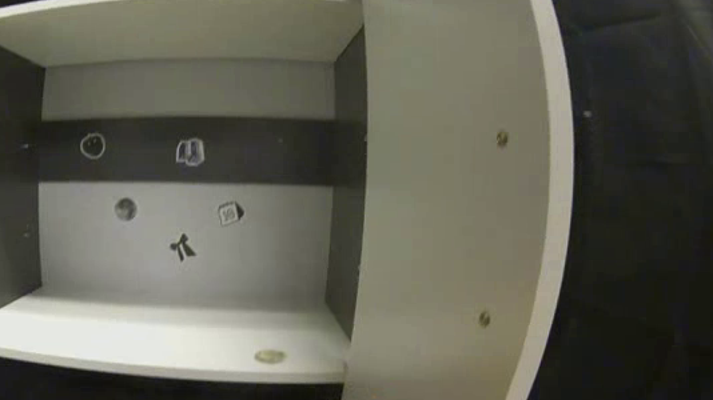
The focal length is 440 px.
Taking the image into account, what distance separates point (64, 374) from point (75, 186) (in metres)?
0.395

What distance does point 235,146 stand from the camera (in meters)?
0.668

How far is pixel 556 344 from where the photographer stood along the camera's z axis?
0.987 metres

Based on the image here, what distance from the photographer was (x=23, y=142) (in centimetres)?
51.0

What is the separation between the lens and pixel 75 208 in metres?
0.599

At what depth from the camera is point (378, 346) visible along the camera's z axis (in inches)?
13.42

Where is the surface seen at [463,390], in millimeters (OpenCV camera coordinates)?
(62, 106, 198)

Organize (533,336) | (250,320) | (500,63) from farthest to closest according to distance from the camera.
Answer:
(250,320), (500,63), (533,336)

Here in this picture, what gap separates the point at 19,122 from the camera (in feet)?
1.614

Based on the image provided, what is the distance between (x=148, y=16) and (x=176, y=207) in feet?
1.166

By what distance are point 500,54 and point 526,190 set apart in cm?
7.4

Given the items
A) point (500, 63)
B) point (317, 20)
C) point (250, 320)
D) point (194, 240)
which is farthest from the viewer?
point (194, 240)

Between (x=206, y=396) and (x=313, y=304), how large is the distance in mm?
255

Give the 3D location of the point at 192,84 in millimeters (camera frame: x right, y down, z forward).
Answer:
(-257, -223, 648)

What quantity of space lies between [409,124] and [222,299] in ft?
1.633

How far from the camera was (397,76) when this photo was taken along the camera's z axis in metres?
0.334

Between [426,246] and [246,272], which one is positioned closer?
[426,246]

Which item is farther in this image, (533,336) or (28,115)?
(28,115)

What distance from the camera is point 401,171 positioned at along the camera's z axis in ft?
1.080

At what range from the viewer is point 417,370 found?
25.8 centimetres

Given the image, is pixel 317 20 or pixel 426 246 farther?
pixel 317 20

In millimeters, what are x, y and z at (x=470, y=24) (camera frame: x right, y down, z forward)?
(69, -107, 213)

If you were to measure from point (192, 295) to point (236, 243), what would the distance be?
12.6cm
